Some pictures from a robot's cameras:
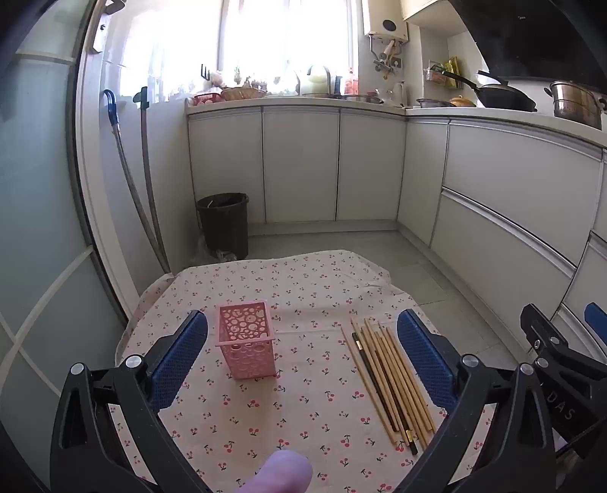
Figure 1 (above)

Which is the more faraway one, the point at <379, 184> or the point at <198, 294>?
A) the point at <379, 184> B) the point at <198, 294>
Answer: A)
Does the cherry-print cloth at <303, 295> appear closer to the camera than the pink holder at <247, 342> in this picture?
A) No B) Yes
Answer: A)
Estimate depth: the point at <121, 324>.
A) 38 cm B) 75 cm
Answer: A)
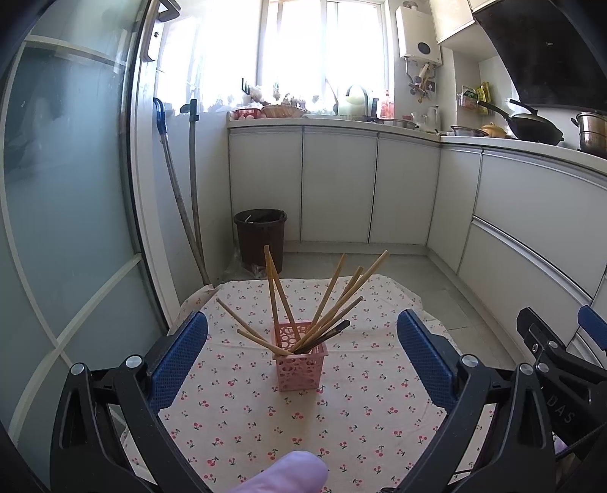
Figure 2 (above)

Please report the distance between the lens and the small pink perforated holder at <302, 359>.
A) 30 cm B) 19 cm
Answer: A)
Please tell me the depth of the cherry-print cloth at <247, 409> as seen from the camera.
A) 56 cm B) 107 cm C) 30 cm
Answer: C)
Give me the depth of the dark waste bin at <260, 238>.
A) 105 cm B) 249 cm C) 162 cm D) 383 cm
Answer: A)
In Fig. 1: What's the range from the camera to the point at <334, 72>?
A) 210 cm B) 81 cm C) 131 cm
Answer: C)
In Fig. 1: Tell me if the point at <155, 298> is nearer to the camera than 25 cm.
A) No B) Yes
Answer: A)
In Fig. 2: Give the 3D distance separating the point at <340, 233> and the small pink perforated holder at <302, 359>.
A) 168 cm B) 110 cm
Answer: B)
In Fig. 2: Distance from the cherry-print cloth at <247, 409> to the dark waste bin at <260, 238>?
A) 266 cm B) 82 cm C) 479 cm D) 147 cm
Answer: B)
